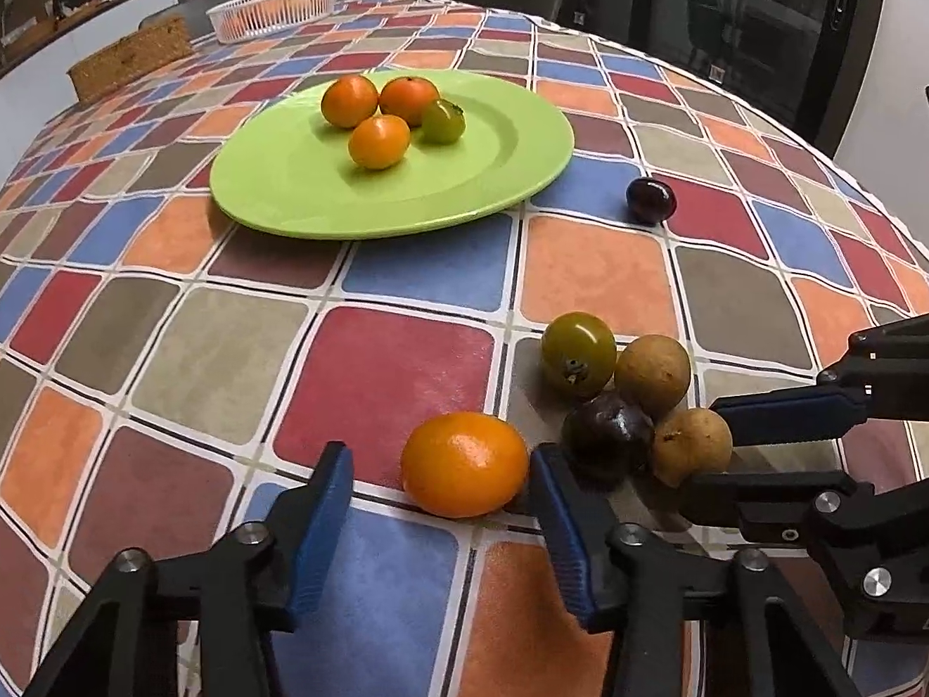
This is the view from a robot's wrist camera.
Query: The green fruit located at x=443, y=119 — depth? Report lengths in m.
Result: Approx. 0.232 metres
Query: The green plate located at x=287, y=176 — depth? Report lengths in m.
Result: Approx. 0.230 metres
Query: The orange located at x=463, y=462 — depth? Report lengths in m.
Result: Approx. 0.108 metres
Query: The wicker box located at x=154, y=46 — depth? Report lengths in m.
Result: Approx. 0.543 metres
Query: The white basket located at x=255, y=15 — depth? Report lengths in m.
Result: Approx. 0.546 metres
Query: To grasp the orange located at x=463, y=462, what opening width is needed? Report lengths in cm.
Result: Approx. 3.5 centimetres
